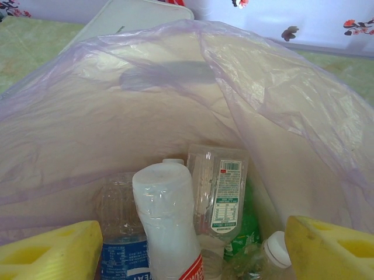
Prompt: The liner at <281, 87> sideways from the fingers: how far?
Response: Just about 0.060 meters right.

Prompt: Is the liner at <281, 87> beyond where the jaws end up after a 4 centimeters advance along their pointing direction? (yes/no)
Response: Yes

